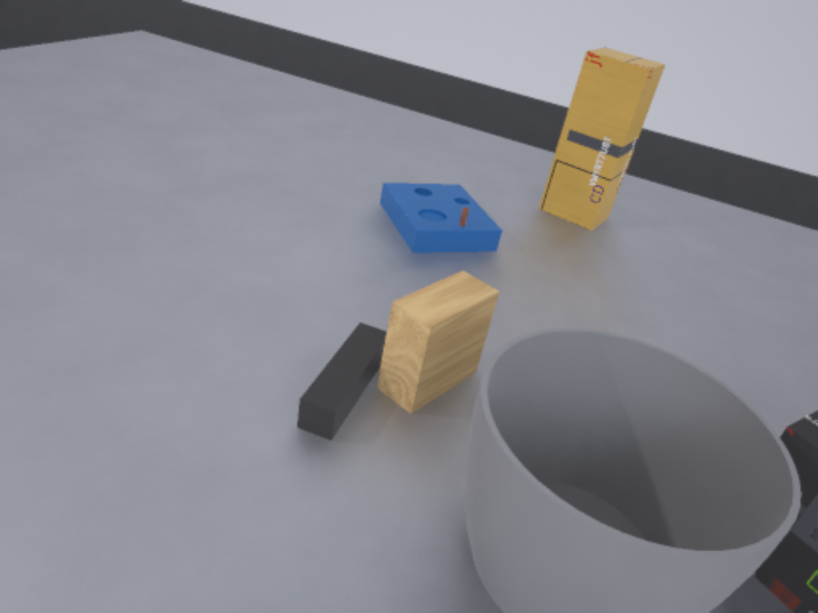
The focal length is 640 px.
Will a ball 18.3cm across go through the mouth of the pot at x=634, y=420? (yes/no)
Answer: no
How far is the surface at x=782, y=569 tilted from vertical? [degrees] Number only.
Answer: 0
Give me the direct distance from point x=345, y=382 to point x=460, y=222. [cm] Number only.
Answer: 22.6
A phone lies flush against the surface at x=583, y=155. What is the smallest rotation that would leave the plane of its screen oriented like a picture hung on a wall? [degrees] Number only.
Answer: 0
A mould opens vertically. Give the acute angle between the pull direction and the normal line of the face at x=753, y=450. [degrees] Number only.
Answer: 88
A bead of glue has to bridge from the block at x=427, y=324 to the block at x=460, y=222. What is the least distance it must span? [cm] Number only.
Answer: 12.6
